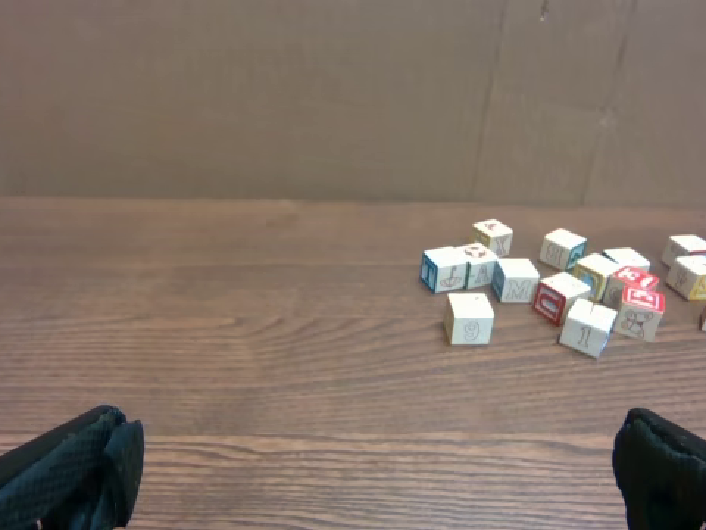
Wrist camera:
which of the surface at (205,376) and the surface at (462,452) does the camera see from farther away surface at (205,376)
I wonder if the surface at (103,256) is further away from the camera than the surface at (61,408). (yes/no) yes
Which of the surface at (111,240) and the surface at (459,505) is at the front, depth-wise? surface at (459,505)
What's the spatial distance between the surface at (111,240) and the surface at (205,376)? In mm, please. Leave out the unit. 257
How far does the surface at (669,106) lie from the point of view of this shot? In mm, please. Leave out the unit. 556
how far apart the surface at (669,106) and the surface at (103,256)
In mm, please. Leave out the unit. 657
